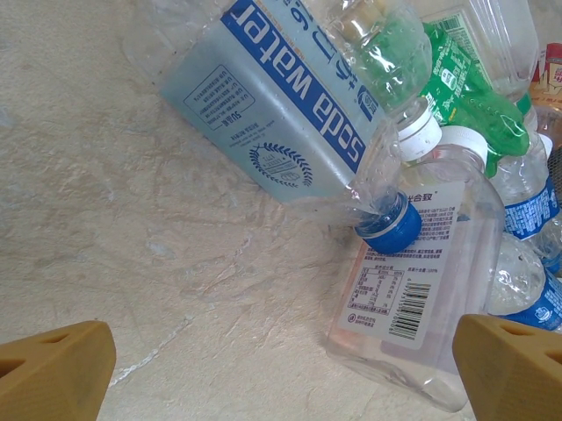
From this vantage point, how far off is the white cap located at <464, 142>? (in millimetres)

204

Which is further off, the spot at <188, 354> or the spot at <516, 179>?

spot at <516, 179>

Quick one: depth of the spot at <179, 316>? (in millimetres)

148

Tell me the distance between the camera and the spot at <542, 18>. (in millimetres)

453

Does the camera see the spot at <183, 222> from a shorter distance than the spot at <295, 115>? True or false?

False.

